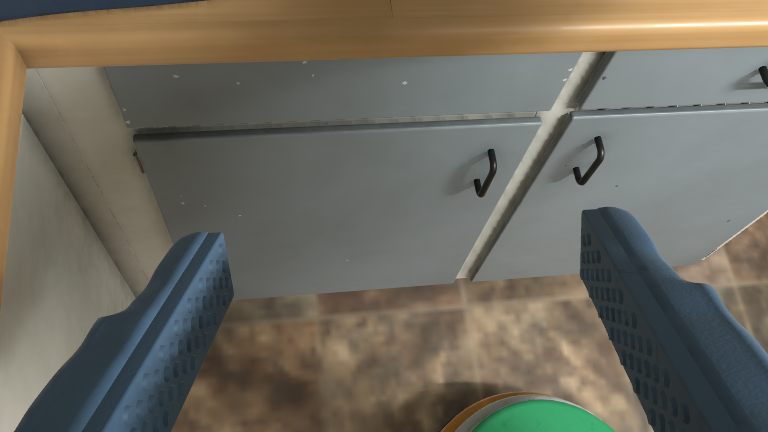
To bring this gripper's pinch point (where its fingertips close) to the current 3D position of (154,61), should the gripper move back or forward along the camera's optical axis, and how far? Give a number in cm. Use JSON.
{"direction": "forward", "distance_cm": 48.5}

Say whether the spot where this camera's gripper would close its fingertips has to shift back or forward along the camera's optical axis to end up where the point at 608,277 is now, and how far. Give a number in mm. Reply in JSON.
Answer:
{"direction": "back", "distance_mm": 29}

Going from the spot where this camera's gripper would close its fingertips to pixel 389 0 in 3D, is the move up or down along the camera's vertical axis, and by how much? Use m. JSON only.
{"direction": "up", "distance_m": 0.209}

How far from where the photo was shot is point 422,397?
143.1 centimetres

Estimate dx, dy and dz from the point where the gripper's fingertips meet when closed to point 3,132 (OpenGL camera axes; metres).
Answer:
(-0.308, 0.075, -0.412)

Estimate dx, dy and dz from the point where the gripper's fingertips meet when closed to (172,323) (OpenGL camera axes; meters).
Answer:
(-0.042, -0.011, 0.037)

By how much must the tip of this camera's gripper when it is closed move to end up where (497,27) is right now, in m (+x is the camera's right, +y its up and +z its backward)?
(0.102, 0.184, -0.508)

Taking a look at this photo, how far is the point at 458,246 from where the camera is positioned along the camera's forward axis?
50.68 inches

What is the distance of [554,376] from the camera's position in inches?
58.18

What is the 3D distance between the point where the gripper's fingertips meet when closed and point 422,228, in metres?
1.029

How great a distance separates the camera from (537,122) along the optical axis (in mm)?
933

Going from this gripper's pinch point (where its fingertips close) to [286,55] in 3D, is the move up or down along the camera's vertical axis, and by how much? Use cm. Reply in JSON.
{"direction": "up", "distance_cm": 15.6}

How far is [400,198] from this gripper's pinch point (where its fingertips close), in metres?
0.915

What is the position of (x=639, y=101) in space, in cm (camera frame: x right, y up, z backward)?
(31.9, 14.3, -90.7)

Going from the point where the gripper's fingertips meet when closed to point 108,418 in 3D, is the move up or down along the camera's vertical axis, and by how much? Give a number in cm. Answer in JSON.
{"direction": "down", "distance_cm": 2.1}

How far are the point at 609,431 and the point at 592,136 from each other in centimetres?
55.3

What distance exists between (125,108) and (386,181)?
1.234ft

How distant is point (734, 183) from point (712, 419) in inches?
47.58

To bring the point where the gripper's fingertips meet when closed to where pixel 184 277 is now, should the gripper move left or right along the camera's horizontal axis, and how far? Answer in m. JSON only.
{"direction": "left", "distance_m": 0.044}

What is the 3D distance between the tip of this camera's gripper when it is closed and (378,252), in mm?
1102
